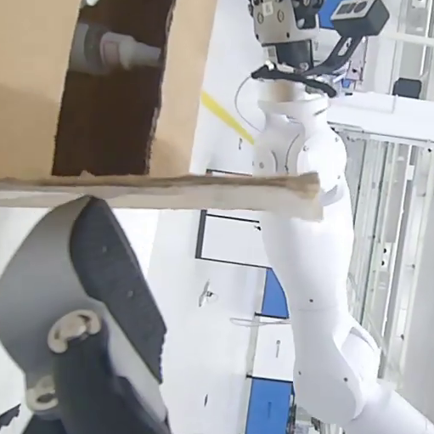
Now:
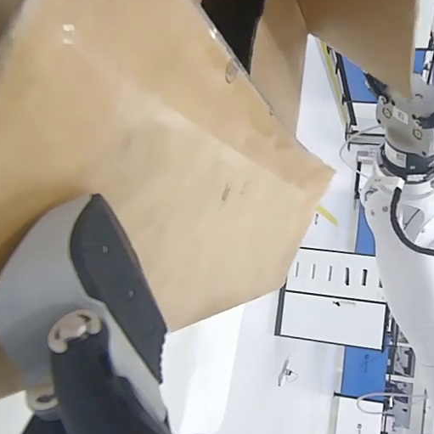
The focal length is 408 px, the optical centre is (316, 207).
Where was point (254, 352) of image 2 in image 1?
[174, 273]
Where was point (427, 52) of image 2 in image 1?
out of view
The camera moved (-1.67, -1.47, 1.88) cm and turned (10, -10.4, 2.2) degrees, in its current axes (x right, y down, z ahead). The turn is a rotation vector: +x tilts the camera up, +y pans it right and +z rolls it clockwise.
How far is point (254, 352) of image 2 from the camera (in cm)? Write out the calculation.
In image 1: (174, 273)
Lens distortion: small
Without the rotation = (174, 273) rotated by (-10, 10.4, -2.2) degrees = (253, 348)
Shift in y = 348 - 352 = -4 px, too small to triangulate
Estimated depth ~ 289.5 cm
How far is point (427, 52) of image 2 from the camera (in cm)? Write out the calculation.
In image 1: out of view, so can't triangulate
Estimated depth ~ 411.9 cm
